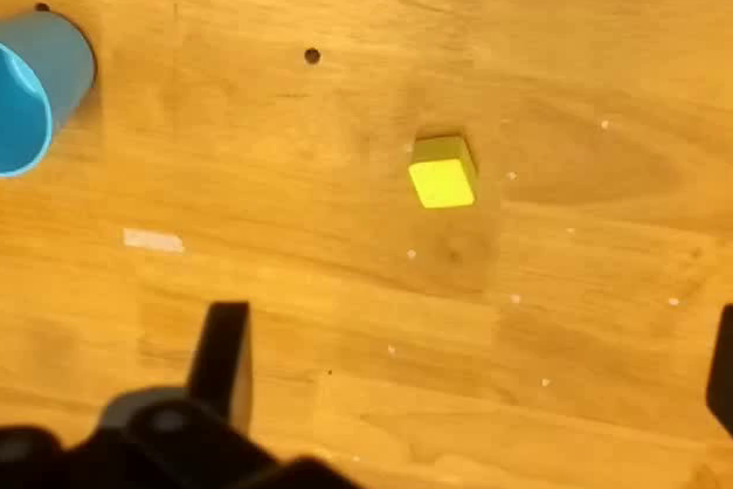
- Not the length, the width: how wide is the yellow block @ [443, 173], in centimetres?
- The span of the yellow block @ [443, 173] from edge to edge is 3.6 centimetres.
